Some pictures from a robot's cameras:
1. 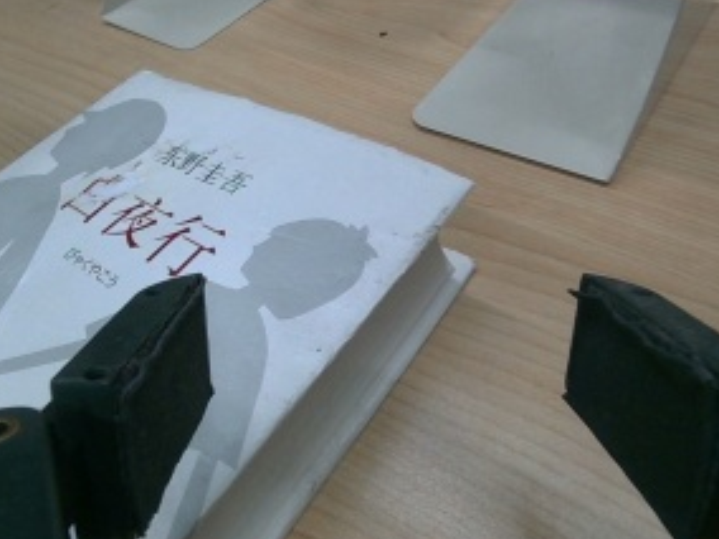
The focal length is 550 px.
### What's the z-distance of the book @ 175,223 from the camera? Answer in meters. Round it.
0.15 m.

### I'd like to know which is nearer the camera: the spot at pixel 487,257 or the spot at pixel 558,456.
The spot at pixel 558,456.

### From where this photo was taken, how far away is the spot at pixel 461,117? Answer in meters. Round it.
0.23 m.

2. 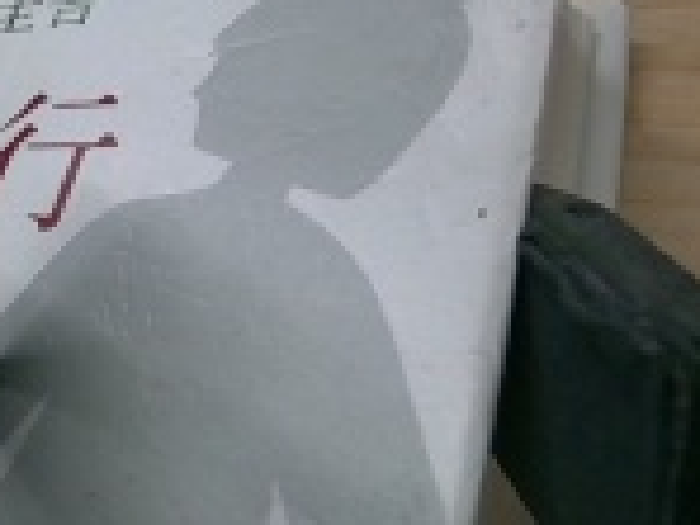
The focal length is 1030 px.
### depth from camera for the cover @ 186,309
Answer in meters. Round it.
0.09 m.

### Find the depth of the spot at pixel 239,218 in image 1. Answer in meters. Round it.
0.15 m.

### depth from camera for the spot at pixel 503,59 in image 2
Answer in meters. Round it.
0.09 m.

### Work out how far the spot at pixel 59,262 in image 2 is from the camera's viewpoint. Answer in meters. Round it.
0.09 m.

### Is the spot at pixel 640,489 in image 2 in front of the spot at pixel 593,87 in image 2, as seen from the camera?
Yes.

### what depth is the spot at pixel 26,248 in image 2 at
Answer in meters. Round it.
0.10 m.

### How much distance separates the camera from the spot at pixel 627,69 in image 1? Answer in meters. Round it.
0.23 m.

